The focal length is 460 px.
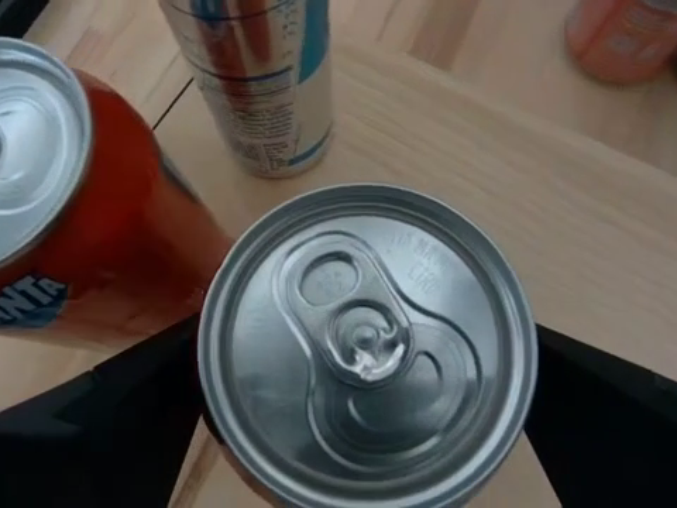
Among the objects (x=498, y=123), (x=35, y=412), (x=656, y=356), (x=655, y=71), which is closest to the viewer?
(x=35, y=412)

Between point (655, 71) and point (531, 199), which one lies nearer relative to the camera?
point (531, 199)

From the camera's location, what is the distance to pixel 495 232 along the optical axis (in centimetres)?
21.4

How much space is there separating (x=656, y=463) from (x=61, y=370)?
0.846 ft

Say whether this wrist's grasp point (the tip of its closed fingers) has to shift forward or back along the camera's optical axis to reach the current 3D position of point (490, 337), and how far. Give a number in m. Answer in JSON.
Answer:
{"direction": "back", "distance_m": 0.026}

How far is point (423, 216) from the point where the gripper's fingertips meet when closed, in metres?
0.035

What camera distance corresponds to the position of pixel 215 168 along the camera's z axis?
22.4cm

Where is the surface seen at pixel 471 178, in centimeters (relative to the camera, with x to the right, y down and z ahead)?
(6.4, -3.6, 22.2)

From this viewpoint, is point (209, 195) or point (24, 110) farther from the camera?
point (209, 195)

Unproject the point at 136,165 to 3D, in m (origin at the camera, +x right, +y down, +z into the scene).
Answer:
(-0.044, -0.019, 0.097)

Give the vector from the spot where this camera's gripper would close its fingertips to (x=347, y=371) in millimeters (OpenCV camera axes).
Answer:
(-4, 0, -31)

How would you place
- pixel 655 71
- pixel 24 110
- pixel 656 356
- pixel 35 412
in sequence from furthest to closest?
1. pixel 655 71
2. pixel 656 356
3. pixel 24 110
4. pixel 35 412

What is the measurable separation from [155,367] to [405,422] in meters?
0.043

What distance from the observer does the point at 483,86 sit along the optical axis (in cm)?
28.4

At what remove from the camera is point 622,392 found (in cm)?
7.1

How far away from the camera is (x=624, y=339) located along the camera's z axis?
19.9cm

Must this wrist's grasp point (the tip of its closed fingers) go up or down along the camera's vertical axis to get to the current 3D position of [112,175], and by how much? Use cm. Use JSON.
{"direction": "up", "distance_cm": 3.6}

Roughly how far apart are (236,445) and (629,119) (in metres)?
0.299

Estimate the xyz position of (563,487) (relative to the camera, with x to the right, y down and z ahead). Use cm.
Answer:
(4.2, 4.3, 8.5)

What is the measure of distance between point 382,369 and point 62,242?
0.213ft

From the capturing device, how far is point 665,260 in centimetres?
20.9

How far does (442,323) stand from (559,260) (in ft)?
0.493

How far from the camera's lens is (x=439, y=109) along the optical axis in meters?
0.233

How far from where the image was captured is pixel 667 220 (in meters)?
0.215

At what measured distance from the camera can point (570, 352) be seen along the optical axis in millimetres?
85

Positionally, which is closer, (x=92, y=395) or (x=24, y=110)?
(x=92, y=395)
